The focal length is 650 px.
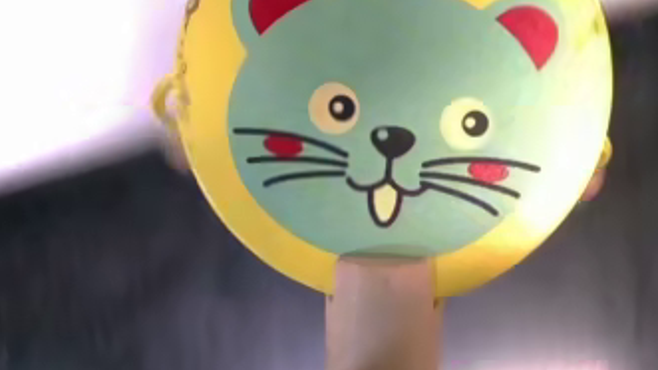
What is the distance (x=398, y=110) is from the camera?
0.070m

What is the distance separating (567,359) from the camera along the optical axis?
0.721 ft

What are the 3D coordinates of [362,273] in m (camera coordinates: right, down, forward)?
(0.004, 0.010, 0.074)

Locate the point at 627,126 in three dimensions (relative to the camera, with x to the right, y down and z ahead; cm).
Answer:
(10.4, -2.1, 22.0)

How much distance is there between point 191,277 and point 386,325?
0.167 metres

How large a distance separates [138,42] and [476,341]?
0.149 metres

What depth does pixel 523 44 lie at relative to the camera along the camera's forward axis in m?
0.068

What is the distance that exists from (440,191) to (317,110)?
16 mm

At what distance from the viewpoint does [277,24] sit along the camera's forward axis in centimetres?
7.2

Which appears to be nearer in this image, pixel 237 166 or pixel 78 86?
pixel 237 166

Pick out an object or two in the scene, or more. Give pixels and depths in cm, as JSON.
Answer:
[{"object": "round yellow rattle drum", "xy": [392, 88], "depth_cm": 7.0}]

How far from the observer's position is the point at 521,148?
70mm

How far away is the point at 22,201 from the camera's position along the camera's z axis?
0.773 feet

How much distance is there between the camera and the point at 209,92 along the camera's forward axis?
7.6cm

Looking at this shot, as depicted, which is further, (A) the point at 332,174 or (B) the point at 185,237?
(B) the point at 185,237

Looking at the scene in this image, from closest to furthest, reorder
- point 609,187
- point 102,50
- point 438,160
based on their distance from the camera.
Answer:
point 438,160
point 102,50
point 609,187

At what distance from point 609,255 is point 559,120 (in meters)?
0.170

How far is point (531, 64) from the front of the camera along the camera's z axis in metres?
0.069
